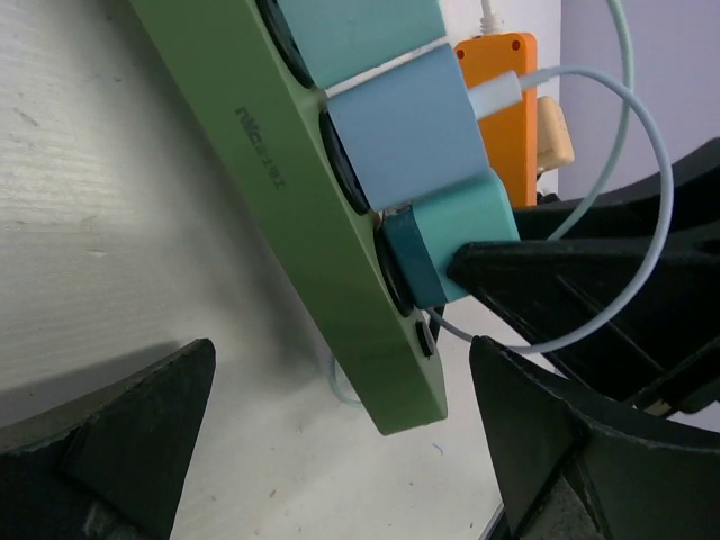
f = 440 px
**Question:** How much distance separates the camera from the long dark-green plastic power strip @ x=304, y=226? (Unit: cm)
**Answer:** ~14.0 cm

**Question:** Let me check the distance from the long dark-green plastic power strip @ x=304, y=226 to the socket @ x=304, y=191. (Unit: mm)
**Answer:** ~12 mm

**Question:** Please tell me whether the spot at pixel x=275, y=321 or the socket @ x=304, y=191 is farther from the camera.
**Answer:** The spot at pixel x=275, y=321

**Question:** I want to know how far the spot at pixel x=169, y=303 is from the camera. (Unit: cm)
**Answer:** ~15.0 cm

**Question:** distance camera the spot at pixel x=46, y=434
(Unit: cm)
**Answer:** ~7.5 cm

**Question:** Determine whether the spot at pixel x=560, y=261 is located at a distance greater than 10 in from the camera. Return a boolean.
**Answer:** False

